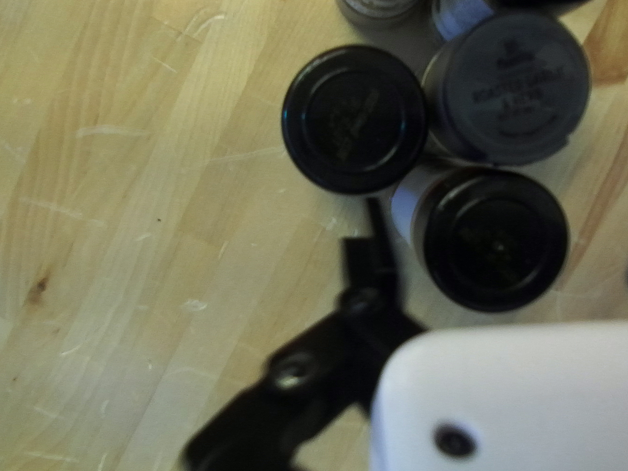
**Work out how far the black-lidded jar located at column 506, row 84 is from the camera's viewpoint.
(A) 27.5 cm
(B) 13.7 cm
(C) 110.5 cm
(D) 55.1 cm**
B

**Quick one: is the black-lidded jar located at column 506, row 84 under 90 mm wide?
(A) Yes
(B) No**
A

